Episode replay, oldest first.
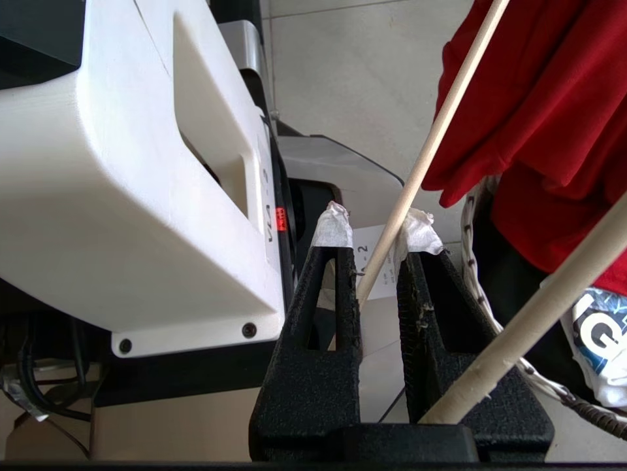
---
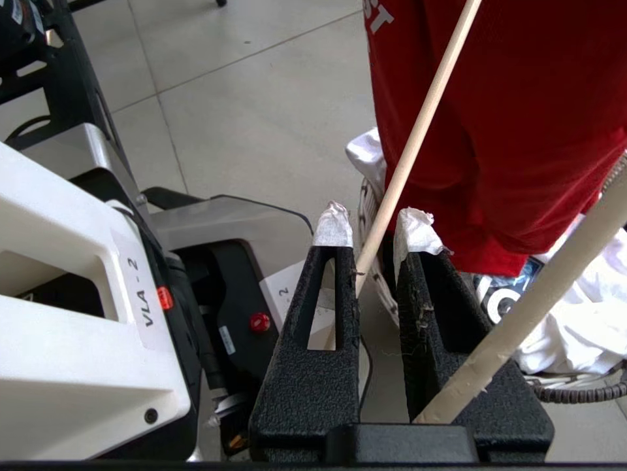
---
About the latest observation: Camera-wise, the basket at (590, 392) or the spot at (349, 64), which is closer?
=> basket at (590, 392)
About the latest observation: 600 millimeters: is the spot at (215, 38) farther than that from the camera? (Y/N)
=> Y
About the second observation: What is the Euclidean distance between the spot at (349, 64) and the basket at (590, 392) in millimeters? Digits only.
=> 891
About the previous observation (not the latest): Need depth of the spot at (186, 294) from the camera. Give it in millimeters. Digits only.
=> 238
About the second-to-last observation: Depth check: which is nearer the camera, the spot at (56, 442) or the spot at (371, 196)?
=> spot at (56, 442)
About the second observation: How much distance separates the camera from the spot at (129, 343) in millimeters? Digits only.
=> 296
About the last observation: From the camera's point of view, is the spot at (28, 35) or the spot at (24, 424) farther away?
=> spot at (28, 35)
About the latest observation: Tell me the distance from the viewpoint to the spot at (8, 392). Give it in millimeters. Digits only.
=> 199
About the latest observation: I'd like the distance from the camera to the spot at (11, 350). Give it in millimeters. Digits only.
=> 196
